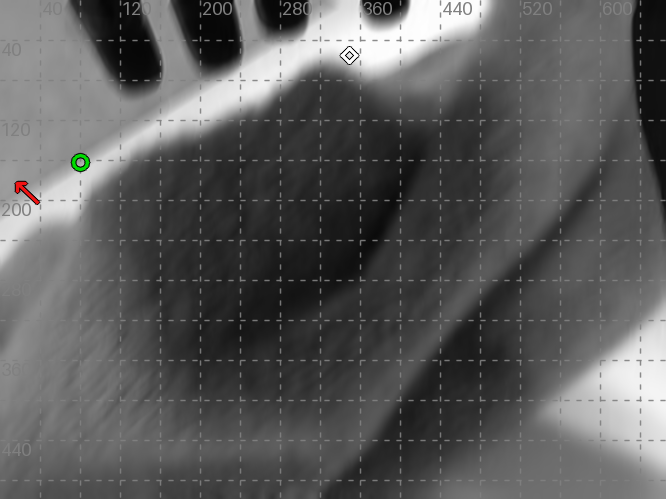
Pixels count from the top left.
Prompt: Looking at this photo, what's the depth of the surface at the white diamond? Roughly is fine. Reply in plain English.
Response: 68 centimeters, roughly.

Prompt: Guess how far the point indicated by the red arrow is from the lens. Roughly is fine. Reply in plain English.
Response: Somewhere near 68 centimeters.

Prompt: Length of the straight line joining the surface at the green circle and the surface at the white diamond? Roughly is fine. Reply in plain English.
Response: My estimate is 31 centimeters.

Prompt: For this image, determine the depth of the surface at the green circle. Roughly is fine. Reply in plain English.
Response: Roughly 71 centimeters.

